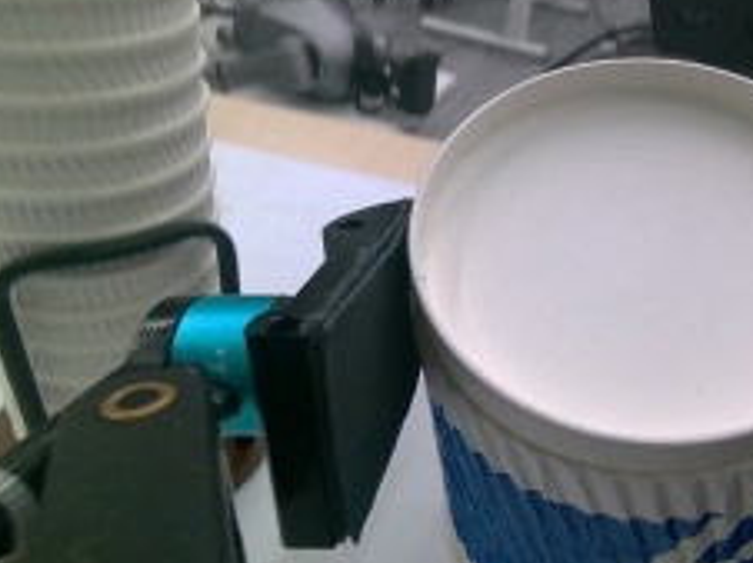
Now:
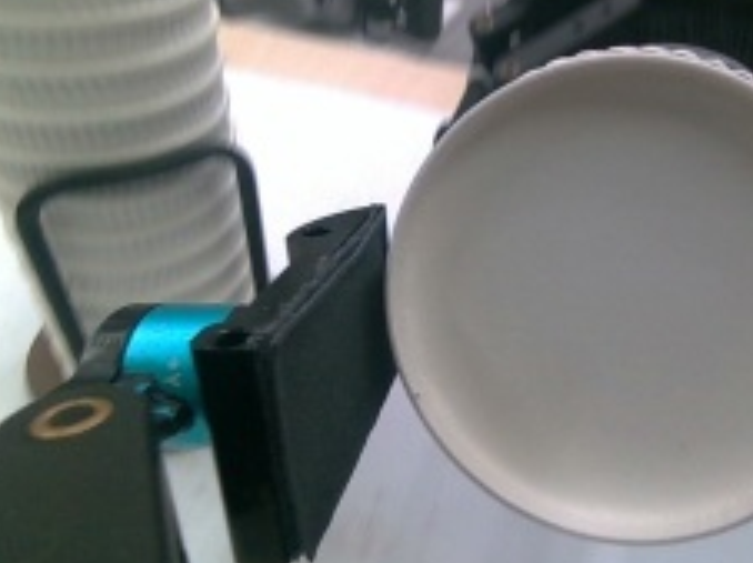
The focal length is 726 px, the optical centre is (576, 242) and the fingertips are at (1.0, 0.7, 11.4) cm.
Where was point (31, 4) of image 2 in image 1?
[20, 85]
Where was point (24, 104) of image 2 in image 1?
[4, 182]
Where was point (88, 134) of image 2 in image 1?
[67, 213]
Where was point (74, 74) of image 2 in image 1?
[58, 153]
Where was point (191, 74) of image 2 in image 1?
[177, 153]
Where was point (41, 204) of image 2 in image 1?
[12, 282]
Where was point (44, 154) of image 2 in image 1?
[20, 232]
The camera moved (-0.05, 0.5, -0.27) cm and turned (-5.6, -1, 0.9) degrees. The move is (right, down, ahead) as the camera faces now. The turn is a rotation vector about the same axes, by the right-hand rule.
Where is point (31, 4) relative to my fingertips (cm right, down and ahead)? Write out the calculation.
Match in image 1: (20, 85)
Lens distortion: small
Corrected for the turn = (20, 85) rotated by (5.6, 1, -0.9) degrees = (23, 20)
Disparity in y = 20 - 4 = 16 px
Pixels from centre = 20 - 242 = -222 px
Depth = (focal length * move down - pixels from centre * move ahead) / disparity = (726 * 0.5 - (-222) * (-0.27)) / 16 = (363 - 59.94) / 16 = 303.06 / 16 = 18.9 cm
Right of the camera: about -14.4 cm
Down from the camera: about -6.3 cm
Offset = (right, down, depth) - fingertips = (-14.4, -6.3, 18.9) - (1.0, 0.7, 11.4) = (-15.4, -7.0, 7.5) cm
Between the fingers? no
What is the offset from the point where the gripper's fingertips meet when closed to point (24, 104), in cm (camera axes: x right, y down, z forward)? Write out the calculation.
Match in image 1: (4, 182)
Lens distortion: small
Corrected for the turn = (4, 182) rotated by (5.6, 1, -0.9) degrees = (16, 120)
Disparity in y = 120 - 104 = 16 px
Pixels from centre = 120 - 242 = -122 px
Depth = (focal length * move down - pixels from centre * move ahead) / disparity = (726 * 0.5 - (-122) * (-0.27)) / 16 = (363 - 32.94) / 16 = 330.06 / 16 = 20.6 cm
Right of the camera: about -15.9 cm
Down from the camera: about -4.0 cm
Offset = (right, down, depth) - fingertips = (-15.9, -4.0, 20.6) - (1.0, 0.7, 11.4) = (-16.9, -4.7, 9.2) cm
Between the fingers? no
